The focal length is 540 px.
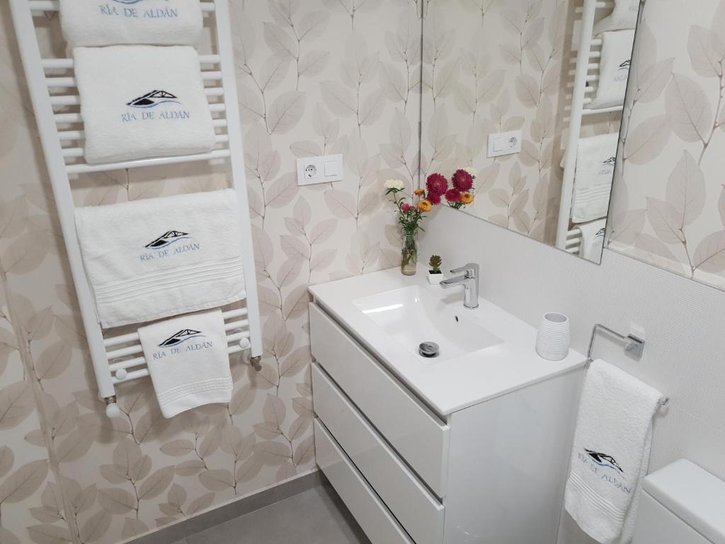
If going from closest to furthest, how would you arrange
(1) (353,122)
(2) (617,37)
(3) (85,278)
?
(2) (617,37)
(3) (85,278)
(1) (353,122)

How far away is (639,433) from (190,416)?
4.61 ft

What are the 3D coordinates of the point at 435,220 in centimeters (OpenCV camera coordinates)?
(27, -19, 200)

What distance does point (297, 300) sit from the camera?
1969mm

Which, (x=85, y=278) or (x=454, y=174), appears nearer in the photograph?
(x=85, y=278)

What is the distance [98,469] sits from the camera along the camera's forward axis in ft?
5.98

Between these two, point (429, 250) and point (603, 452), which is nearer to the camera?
point (603, 452)

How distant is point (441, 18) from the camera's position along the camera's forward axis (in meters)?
1.79

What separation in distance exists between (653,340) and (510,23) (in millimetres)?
972

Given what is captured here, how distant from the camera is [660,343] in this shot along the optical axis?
128 centimetres

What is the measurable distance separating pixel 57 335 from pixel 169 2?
39.2 inches

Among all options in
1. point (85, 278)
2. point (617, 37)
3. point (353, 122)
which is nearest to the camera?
point (617, 37)

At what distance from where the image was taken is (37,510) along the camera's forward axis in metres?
1.65

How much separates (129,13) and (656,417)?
161 centimetres

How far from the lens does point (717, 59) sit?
1104mm

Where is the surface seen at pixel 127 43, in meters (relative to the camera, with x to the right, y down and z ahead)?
(-0.59, -0.57, 1.36)

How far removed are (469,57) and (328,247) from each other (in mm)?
790

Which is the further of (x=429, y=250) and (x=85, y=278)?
(x=429, y=250)

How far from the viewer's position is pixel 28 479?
1598mm

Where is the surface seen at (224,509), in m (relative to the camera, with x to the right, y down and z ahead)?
(-0.54, 0.92, 2.12)

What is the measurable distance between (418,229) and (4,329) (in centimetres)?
135

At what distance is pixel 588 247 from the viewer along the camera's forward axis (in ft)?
4.67

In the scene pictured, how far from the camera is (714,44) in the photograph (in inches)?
43.5
